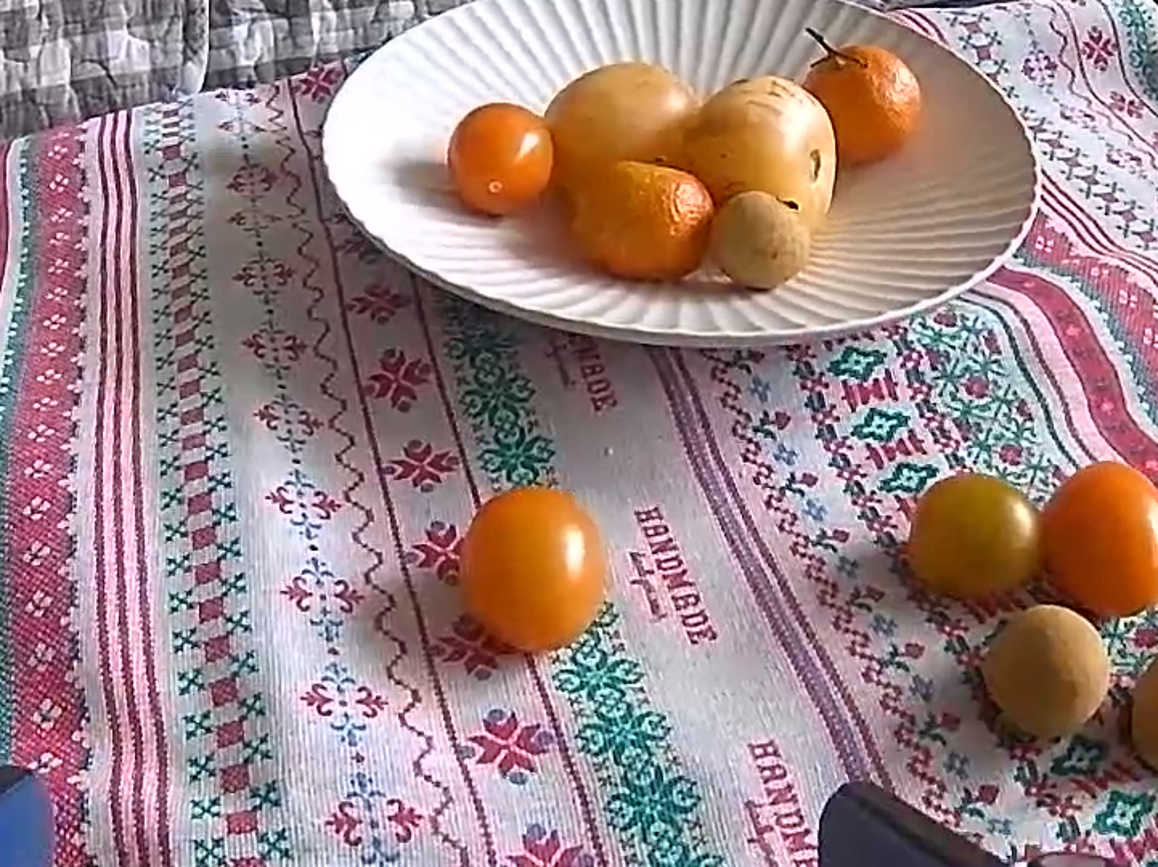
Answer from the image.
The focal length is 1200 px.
If a pointer landed on the orange tomato near [532, 569] when it was meant for the yellow-green tomato near [974, 532], which direction would correct it, right or left?
Right

From the camera's angle, does the yellow-green tomato near [974, 532] head right if it's pushed at the orange tomato near [532, 569]?
No

